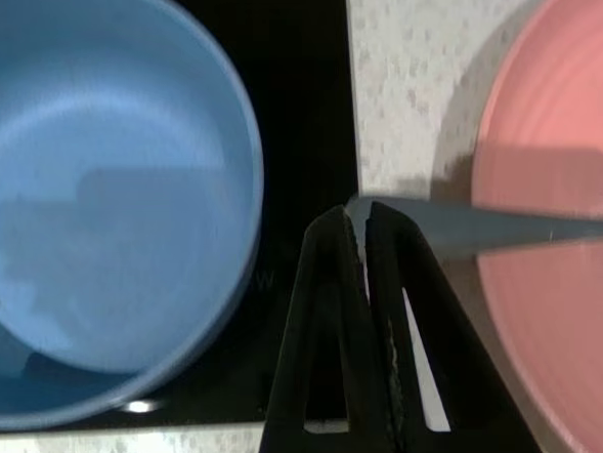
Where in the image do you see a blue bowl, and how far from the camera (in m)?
(20,191), 0.218 m

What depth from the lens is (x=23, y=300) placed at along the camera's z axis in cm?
21.1

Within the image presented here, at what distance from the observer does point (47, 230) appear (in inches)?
8.52

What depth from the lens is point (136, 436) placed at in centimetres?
20.9

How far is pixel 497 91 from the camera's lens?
205 millimetres

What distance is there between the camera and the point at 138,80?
0.218m

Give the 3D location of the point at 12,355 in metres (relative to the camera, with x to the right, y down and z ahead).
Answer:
(-0.090, 0.040, 0.203)

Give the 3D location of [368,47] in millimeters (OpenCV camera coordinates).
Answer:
(22, -62, 239)

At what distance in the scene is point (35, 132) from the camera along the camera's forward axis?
0.729 ft

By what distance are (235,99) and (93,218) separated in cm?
7.2

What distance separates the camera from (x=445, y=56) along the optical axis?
0.238 meters

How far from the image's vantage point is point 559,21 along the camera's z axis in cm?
22.0

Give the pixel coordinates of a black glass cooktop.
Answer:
(302, 47)

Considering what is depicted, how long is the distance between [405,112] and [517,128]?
0.038 m

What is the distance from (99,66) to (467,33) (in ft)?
0.411

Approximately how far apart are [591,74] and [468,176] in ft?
0.174
